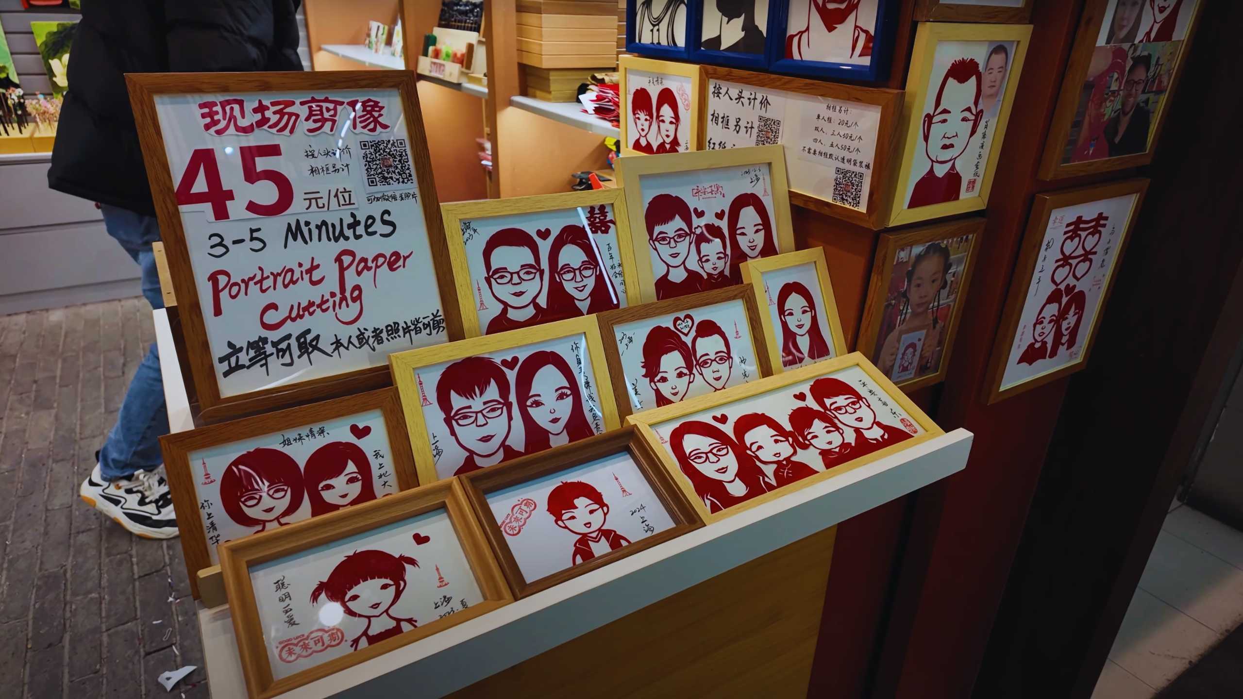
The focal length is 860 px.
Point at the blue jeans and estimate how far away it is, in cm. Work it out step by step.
Location: (147, 378)
Endpoints: (132, 475), (137, 214)
Apparent size = √((137 - 132)² + (475 - 214)²) = 261 px
Real size ≈ 68.6 cm
Depth = focal length × real size / apparent size = 860 × 68.6 / 261 = 226.0 cm
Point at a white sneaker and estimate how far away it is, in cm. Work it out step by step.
Location: (133, 503)
Endpoints: (82, 481), (176, 520)
Apparent size = √((176 - 82)² + (520 - 481)²) = 102 px
Real size ≈ 28.3 cm
Depth = focal length × real size / apparent size = 860 × 28.3 / 102 = 238.6 cm
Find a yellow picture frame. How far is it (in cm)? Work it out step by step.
Location: (766, 387)
Endpoints: (651, 447), (915, 405)
Apparent size = √((915 - 651)² + (447 - 405)²) = 267 px
Real size ≈ 35.2 cm
Depth = focal length × real size / apparent size = 860 × 35.2 / 267 = 113.4 cm
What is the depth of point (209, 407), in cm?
93.5
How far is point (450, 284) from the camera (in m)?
1.043
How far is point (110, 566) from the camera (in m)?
2.304
